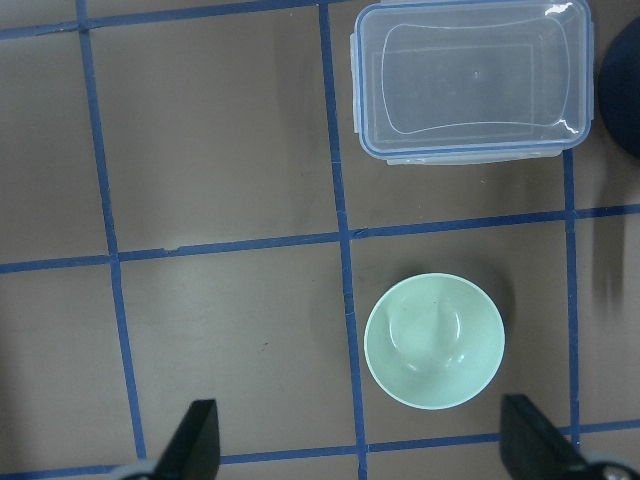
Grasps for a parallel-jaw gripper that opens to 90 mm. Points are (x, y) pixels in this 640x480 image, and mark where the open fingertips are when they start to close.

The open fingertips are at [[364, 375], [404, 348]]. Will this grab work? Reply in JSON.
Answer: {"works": true}

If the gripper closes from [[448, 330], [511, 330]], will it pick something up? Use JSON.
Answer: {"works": true}

